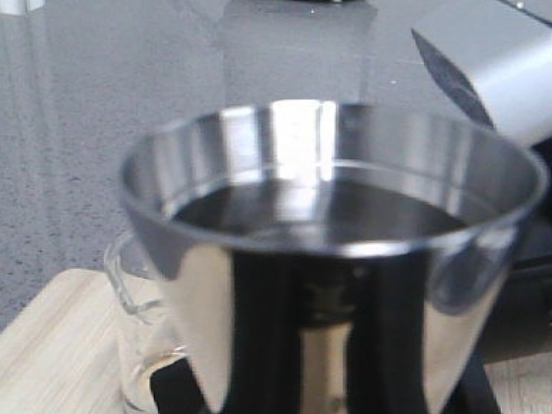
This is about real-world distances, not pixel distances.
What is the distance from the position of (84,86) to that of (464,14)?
17.71 inches

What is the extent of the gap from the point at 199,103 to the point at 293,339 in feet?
1.717

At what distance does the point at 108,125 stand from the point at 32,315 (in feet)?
0.832

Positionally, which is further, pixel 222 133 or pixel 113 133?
pixel 113 133

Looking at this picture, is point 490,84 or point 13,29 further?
point 13,29

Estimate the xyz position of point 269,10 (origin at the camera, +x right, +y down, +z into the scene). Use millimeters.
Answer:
(-7, -242, 877)

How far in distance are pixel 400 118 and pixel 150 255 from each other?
0.136 feet

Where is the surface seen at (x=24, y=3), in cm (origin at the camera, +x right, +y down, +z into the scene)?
(-27.1, -22.0, 79.5)

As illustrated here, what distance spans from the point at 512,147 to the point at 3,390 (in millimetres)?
218

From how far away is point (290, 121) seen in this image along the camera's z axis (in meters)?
0.097

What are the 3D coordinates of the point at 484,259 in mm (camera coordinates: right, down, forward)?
(19, 5, 62)

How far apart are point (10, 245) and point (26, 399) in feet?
0.456

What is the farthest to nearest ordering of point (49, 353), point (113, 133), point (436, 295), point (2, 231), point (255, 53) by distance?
point (255, 53) > point (113, 133) > point (2, 231) > point (49, 353) > point (436, 295)

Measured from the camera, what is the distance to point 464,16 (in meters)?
0.197

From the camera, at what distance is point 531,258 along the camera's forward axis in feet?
0.685

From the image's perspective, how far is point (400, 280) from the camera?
5.9cm

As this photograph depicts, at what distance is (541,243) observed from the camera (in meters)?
0.210

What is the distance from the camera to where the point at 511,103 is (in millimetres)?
182

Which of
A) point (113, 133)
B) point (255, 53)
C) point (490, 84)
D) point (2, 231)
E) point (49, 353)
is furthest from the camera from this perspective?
point (255, 53)

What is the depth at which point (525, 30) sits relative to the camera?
0.181 m

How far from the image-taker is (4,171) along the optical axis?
1.459ft

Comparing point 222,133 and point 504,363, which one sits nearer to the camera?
point 222,133

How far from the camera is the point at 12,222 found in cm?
39.0
